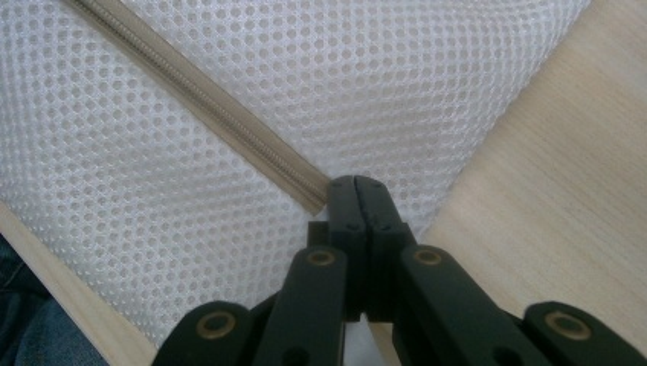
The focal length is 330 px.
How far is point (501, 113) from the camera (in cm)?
11.6
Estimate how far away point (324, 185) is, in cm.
10.1
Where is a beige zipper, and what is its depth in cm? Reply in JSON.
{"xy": [206, 107], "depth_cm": 11.3}
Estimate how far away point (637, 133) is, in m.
0.114
